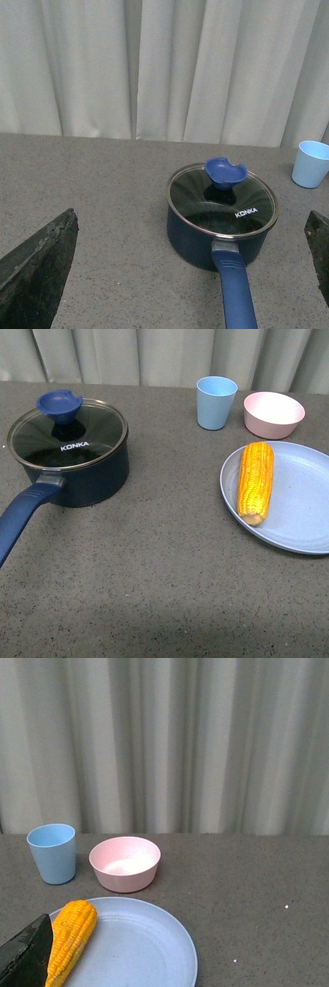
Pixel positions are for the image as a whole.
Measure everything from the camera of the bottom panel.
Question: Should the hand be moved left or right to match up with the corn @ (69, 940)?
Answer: left

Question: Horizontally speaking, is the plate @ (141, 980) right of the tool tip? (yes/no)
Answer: no

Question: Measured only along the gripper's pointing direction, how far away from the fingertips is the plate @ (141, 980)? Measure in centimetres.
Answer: 19

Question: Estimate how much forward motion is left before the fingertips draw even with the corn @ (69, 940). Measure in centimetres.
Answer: 22

